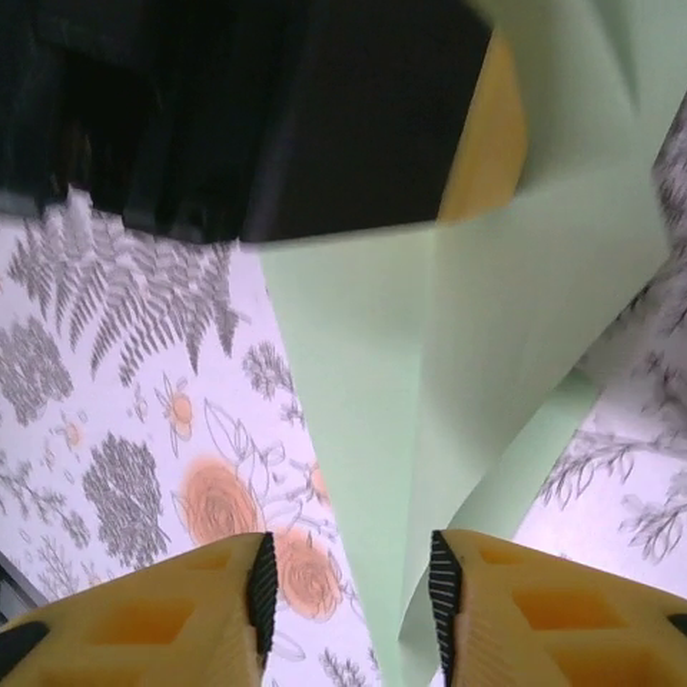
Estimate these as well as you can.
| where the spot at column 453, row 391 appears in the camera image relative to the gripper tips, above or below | Above. |
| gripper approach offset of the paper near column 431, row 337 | 7.1 cm. |
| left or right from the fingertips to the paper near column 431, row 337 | Right. |
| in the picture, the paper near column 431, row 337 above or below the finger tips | Above. |
